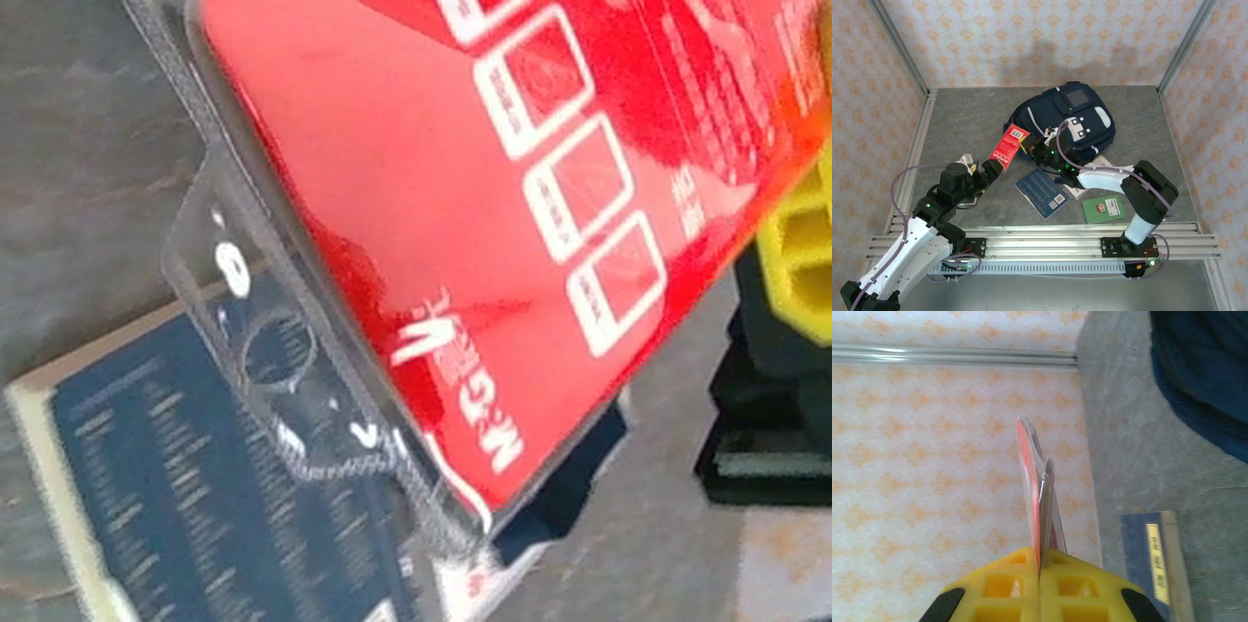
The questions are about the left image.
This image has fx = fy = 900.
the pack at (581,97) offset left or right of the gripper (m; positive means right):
+0.025
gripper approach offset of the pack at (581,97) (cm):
5.2
